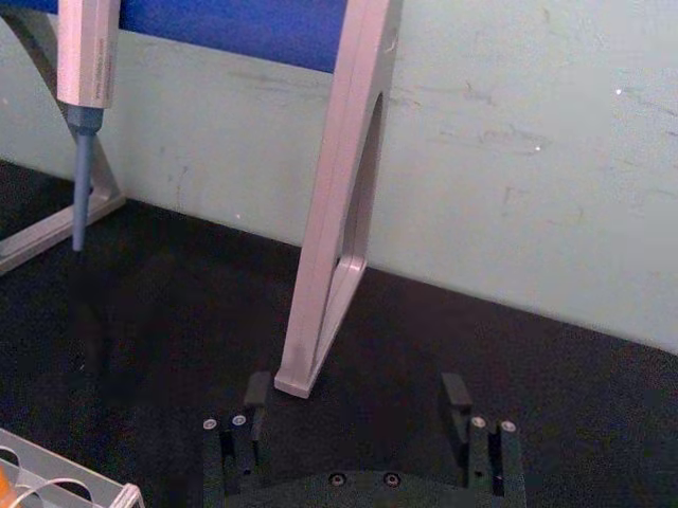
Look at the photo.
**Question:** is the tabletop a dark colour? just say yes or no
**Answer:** yes

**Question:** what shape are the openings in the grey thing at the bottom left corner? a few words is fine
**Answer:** round holes

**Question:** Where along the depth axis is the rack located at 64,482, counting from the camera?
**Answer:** 163 millimeters, roughly.

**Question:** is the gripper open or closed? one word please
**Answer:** open

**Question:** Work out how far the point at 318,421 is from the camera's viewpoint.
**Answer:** The camera is 279 millimeters from the point at 318,421.

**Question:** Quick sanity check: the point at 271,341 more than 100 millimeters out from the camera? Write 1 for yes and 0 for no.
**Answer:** 1

